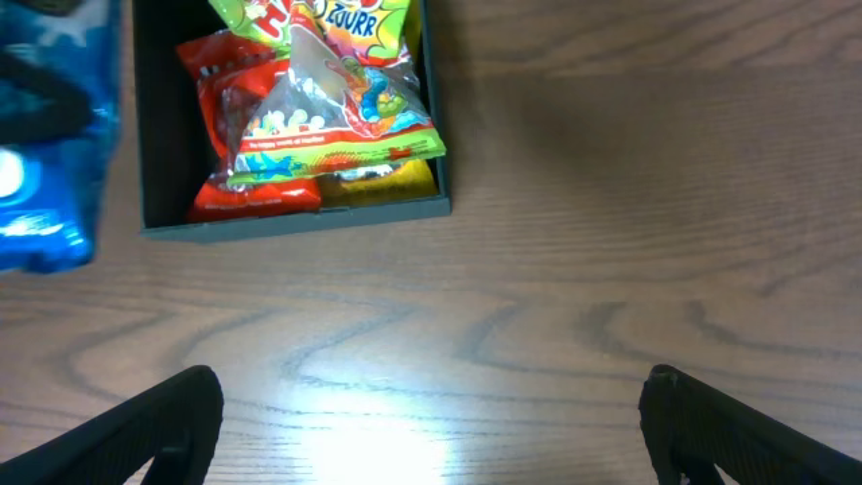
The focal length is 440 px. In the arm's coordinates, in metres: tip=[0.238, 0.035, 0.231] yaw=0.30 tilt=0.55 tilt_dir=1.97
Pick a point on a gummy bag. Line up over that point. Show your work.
Gummy bag: at (340, 120)
Where the gripper would land: (447, 322)
Error right in the picture: about -0.062 m
Error up in the picture: about 0.123 m
Picture right, in the arm's axes = (cos(yaw), sin(yaw)) = (cos(0.30), sin(0.30)) = (0.955, 0.296)
Picture up, in the arm's axes = (-sin(yaw), cos(yaw)) = (-0.296, 0.955)
Move = error right * picture right + error up * picture up = -0.062 * (0.955, 0.296) + 0.123 * (-0.296, 0.955) = (-0.096, 0.099) m
Goal = tip + move = (0.238, 0.035) + (-0.096, 0.099) = (0.142, 0.134) m
Distance to move = sqrt((-0.096)^2 + 0.099^2) = 0.138 m
Lined up to begin with (within 0.02 m)? 0.138 >= 0.02, so no
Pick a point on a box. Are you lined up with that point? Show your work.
Box: at (178, 155)
Where the gripper would land: (447, 322)
Error right in the picture: about -0.199 m
Error up in the picture: about 0.122 m
Picture right, in the arm's axes = (cos(yaw), sin(yaw)) = (cos(0.30), sin(0.30)) = (0.955, 0.296)
Picture up, in the arm's axes = (-sin(yaw), cos(yaw)) = (-0.296, 0.955)
Move = error right * picture right + error up * picture up = -0.199 * (0.955, 0.296) + 0.122 * (-0.296, 0.955) = (-0.226, 0.058) m
Goal = tip + move = (0.238, 0.035) + (-0.226, 0.058) = (0.012, 0.093) m
Distance to move = sqrt((-0.226)^2 + 0.058^2) = 0.233 m
Lined up (within 0.02 m)? 0.233 >= 0.02, so no
